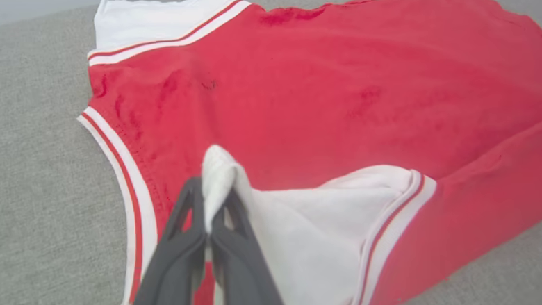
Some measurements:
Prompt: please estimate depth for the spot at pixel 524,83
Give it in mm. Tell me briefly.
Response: Approximately 328 millimeters.

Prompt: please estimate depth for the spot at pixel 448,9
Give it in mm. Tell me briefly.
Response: Approximately 408 millimeters.

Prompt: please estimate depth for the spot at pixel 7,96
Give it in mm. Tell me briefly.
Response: Approximately 246 millimeters.

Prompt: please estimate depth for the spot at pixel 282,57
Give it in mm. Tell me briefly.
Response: Approximately 310 millimeters.

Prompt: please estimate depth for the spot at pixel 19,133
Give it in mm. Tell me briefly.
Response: Approximately 222 millimeters.

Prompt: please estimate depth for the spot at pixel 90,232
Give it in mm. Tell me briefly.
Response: Approximately 185 millimeters.

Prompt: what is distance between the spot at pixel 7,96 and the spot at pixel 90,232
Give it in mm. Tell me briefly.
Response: Roughly 153 millimeters in a straight line.

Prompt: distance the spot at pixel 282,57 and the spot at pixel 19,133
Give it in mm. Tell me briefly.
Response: I get 222 millimeters.

